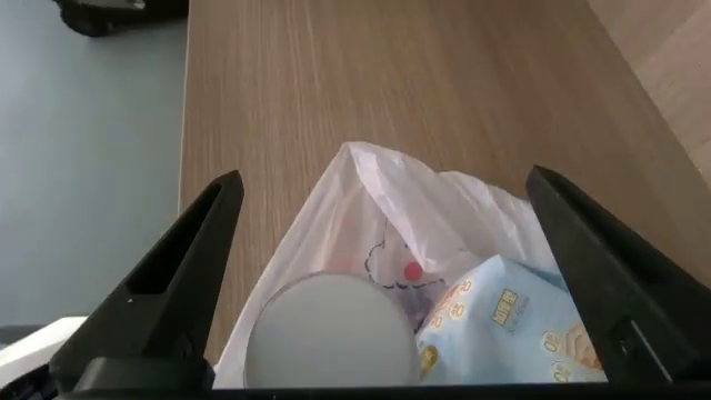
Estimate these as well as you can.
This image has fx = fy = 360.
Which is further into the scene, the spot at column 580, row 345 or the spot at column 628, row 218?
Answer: The spot at column 628, row 218, it's more distant.
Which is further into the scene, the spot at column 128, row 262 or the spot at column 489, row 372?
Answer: The spot at column 128, row 262, it's more distant.
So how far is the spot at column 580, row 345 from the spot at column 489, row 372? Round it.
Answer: Just about 0.05 m.
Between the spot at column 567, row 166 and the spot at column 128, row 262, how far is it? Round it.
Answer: Close to 0.98 m.
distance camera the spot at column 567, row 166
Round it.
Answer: About 0.33 m from the camera.
